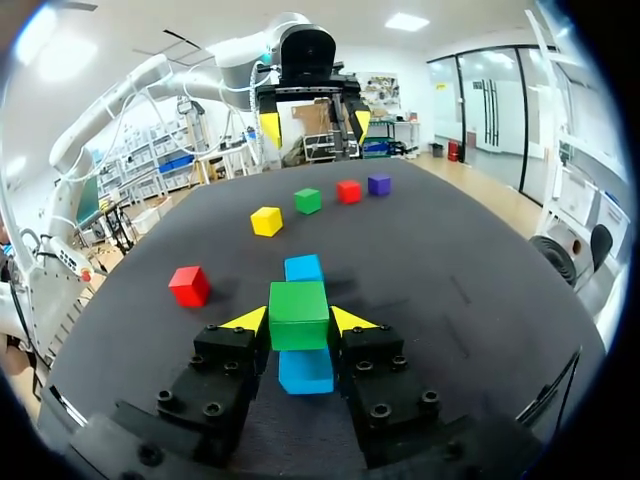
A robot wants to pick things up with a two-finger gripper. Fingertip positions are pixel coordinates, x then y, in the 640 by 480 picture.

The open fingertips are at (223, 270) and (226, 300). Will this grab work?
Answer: No

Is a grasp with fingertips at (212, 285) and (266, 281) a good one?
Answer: No

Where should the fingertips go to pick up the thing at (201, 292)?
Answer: [[171, 295], [215, 296]]

